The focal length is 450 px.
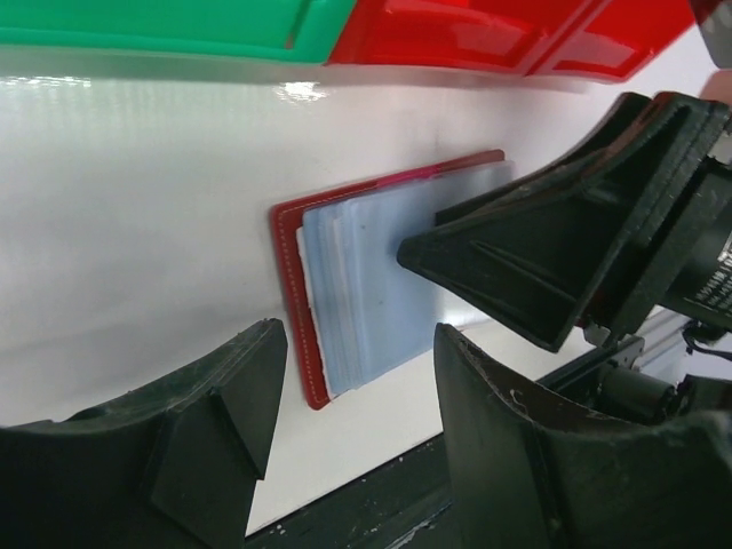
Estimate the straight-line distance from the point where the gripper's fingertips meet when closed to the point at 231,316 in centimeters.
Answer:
6.8

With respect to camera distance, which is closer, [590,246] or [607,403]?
[590,246]

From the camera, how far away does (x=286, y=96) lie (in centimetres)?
18.4

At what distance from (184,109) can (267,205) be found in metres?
0.05

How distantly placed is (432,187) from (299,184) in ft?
0.24

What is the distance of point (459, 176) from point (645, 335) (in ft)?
1.38

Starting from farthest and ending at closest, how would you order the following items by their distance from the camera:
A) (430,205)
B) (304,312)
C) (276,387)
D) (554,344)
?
(430,205), (304,312), (554,344), (276,387)

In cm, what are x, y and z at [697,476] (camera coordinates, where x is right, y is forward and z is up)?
(2.4, 3.2, -1.4)

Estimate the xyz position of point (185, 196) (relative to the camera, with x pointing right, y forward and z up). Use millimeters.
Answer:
(-70, 168, 31)

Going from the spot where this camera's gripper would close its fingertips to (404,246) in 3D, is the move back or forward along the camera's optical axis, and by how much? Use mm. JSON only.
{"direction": "forward", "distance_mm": 59}

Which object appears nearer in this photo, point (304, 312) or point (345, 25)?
point (345, 25)

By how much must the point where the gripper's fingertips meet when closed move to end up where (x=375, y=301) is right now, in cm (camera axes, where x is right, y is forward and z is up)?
(0.7, 7.5, 0.5)

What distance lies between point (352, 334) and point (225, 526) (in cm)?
13.1

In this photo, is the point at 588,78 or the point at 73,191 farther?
the point at 588,78

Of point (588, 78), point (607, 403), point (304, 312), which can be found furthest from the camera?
point (607, 403)

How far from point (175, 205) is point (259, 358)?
8.2 cm

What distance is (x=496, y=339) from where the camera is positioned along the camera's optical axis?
0.33 meters

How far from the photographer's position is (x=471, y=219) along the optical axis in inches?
7.54

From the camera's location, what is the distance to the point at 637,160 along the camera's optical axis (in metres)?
0.16

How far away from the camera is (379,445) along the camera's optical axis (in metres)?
0.27

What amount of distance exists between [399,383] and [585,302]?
127 mm

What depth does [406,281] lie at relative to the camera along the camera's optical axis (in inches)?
9.30

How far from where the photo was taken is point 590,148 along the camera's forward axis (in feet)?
0.66

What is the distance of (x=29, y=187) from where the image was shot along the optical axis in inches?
5.42

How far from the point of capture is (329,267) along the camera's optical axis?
0.20 meters

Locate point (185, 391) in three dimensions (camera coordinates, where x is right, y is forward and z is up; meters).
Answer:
(-0.035, 0.085, -0.021)

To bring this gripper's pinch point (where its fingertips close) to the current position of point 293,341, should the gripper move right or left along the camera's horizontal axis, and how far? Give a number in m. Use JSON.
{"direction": "left", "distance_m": 0.032}
